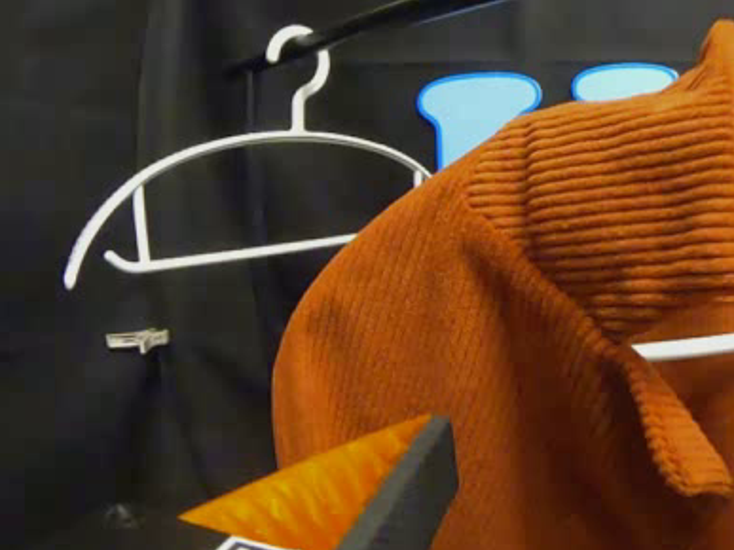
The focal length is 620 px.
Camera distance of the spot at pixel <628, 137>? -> around 143mm
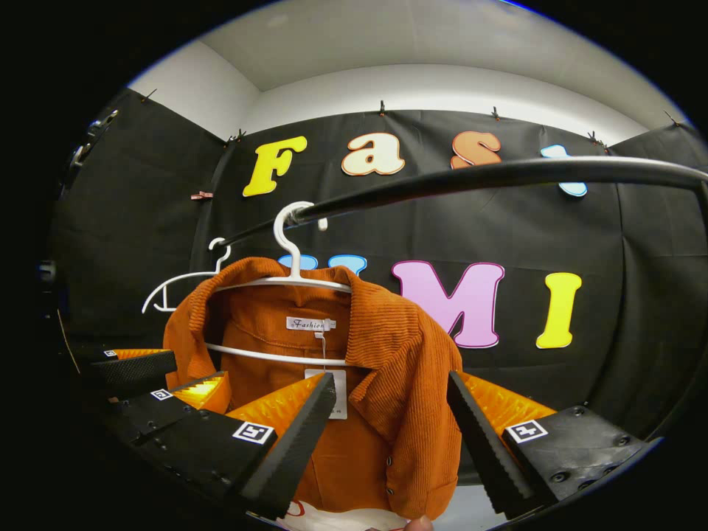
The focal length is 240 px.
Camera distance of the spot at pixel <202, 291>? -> around 183mm
